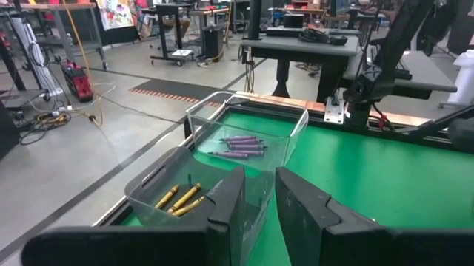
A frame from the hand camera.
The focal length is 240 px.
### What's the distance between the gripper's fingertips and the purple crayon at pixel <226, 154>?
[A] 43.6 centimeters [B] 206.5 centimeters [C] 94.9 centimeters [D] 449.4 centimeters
A

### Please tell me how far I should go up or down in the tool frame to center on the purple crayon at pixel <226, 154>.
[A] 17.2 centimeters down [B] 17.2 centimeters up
A

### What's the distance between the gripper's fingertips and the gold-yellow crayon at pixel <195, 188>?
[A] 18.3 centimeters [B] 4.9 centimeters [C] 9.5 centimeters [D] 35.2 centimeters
D

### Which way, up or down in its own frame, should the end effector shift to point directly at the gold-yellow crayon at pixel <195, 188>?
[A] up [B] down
B

